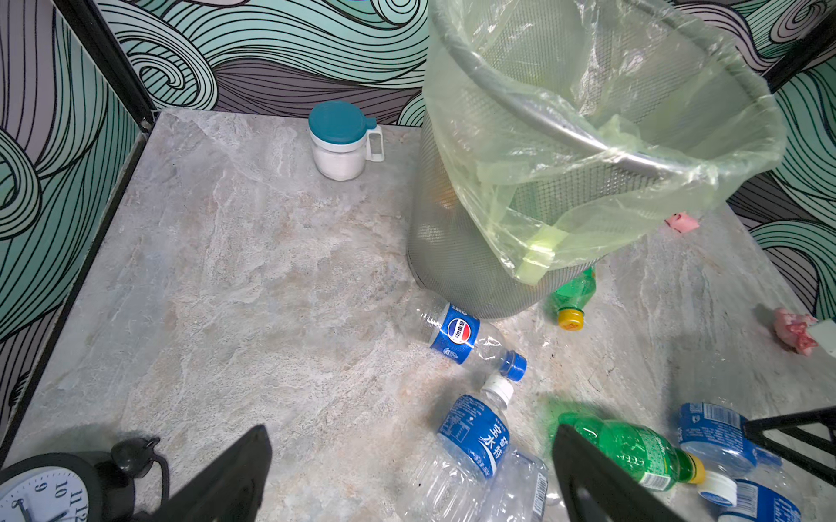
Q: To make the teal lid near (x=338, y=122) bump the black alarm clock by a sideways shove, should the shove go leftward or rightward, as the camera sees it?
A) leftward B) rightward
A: A
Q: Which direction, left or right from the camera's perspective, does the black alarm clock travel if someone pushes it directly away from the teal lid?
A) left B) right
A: A
